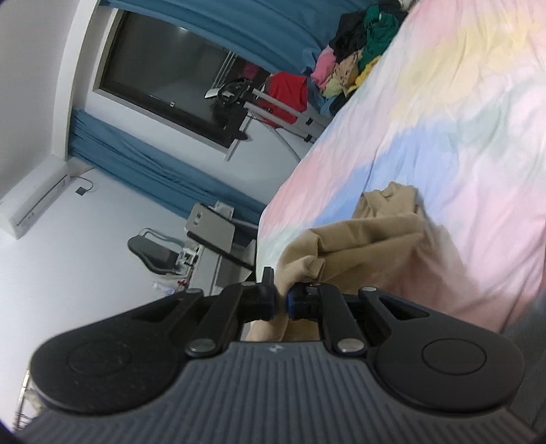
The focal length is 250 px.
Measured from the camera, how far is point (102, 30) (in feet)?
4.162

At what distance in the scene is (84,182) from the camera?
180.1 centimetres

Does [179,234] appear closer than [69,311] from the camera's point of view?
No

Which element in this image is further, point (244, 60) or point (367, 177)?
point (244, 60)

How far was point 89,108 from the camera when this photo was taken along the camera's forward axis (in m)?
1.675

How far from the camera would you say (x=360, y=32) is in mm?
1078

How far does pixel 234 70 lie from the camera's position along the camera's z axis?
1692mm

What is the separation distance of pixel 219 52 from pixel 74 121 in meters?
1.460

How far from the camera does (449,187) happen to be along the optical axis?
0.990 feet

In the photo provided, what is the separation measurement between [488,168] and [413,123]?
0.698 feet

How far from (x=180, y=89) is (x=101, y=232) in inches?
51.18

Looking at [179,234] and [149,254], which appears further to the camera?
[179,234]

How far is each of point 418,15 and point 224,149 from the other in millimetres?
1740

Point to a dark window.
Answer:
(171, 79)

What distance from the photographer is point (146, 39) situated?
4.842ft

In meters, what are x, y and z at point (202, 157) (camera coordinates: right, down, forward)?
(-0.625, -0.458, 2.021)

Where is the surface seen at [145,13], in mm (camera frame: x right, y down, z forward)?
(-924, -1388, 1174)

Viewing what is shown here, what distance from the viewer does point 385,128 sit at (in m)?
0.506
